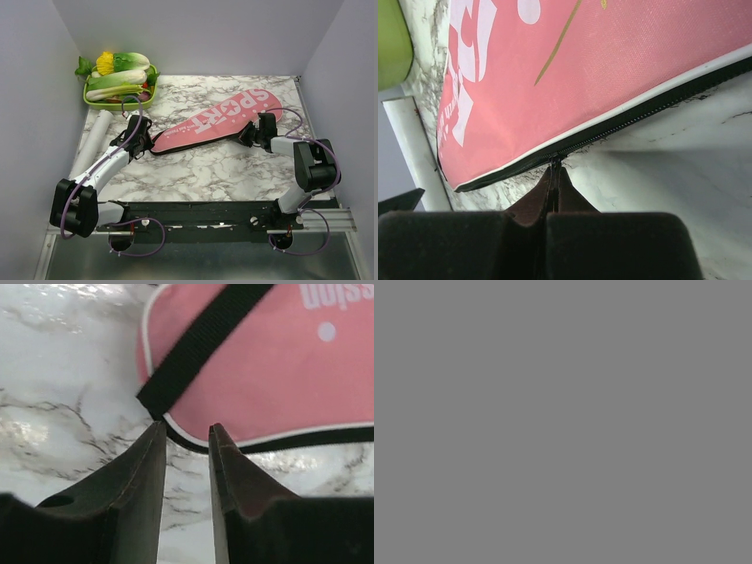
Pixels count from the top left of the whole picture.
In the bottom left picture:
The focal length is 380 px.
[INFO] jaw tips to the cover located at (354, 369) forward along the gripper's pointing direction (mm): 58
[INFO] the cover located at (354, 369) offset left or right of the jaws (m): right: 0.09
